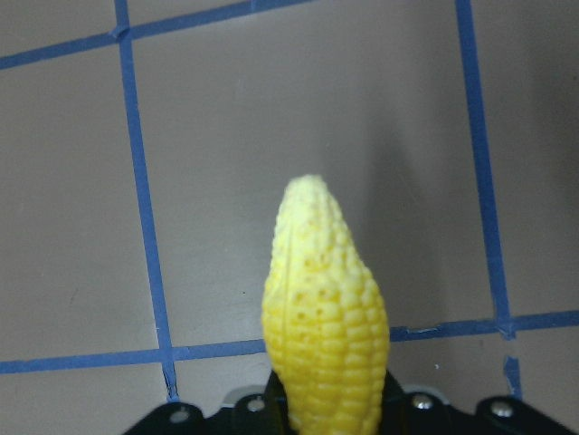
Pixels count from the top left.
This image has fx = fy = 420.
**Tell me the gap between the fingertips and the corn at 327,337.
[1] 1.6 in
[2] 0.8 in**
[1]

